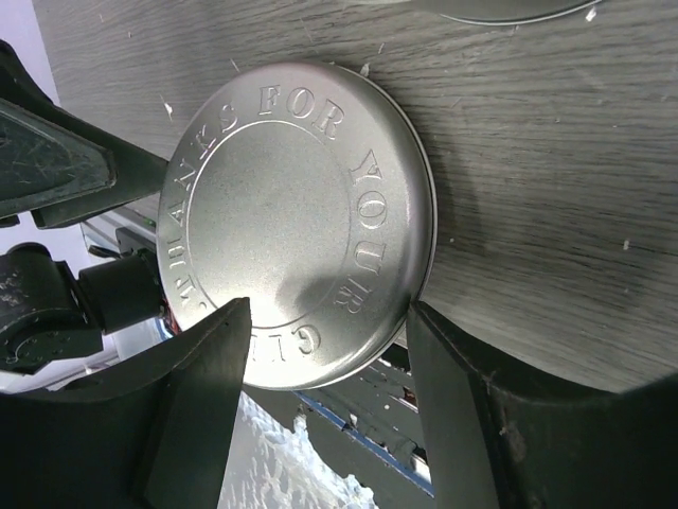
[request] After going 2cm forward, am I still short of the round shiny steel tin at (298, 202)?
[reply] yes
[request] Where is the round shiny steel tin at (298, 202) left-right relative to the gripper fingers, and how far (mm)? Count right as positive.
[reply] -11
